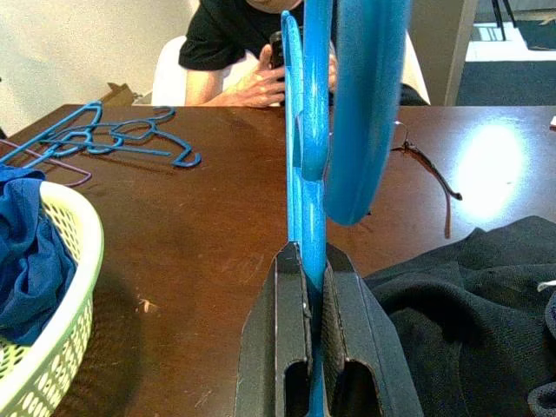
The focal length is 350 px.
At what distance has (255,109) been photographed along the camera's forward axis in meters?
0.605

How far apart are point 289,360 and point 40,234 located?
33.8 centimetres

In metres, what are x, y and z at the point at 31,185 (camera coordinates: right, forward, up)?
(-0.222, 0.329, 0.018)

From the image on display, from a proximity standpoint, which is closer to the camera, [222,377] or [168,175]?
[222,377]

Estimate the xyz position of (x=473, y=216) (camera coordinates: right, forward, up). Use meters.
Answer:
(0.193, 0.335, -0.011)

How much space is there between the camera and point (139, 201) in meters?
0.442

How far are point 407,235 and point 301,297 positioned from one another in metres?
0.278

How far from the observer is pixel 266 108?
1.983ft

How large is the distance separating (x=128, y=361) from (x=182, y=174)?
0.846ft

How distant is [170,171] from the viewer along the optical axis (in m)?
0.487

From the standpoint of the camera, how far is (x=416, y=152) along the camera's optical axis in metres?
0.424

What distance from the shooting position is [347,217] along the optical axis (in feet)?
0.191

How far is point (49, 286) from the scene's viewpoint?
0.998 feet

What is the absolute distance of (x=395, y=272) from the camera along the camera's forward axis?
0.295 metres

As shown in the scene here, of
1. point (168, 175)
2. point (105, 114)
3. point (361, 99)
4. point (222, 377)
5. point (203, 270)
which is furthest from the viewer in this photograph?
point (105, 114)

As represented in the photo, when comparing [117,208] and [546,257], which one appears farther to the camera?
[117,208]

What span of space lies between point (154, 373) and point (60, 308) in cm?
9.2

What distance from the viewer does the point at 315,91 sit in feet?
0.270

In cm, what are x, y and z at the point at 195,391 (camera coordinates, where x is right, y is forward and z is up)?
(-5.4, 25.0, -13.2)

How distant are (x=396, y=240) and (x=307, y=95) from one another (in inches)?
10.74

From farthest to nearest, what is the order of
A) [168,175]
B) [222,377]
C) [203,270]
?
[168,175]
[203,270]
[222,377]

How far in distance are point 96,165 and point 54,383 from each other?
0.368 m

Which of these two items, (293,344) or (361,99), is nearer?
(361,99)
